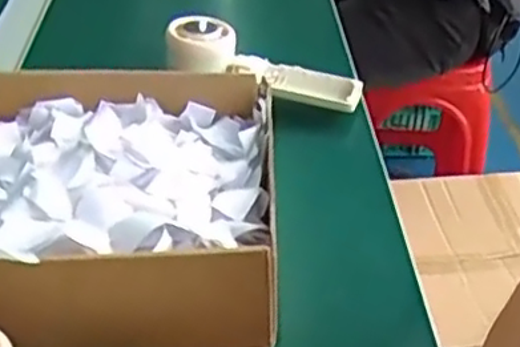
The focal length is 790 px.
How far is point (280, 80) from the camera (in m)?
0.642
